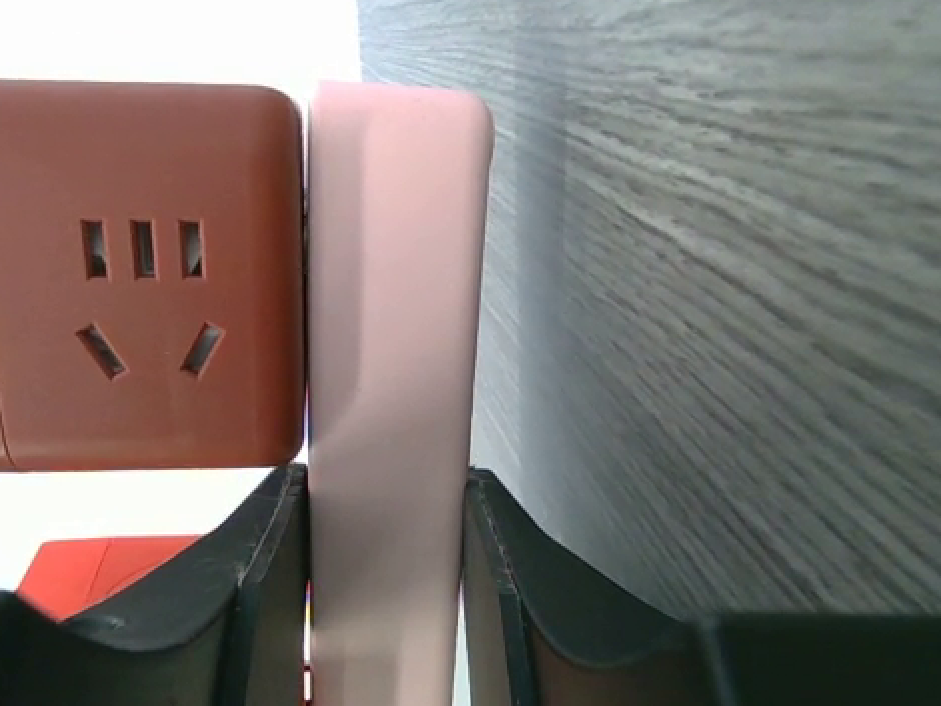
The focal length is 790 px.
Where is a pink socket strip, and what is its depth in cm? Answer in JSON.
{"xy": [398, 157], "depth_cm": 10.7}
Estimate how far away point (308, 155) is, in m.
0.107
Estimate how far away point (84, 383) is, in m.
0.105
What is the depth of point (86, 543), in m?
0.169
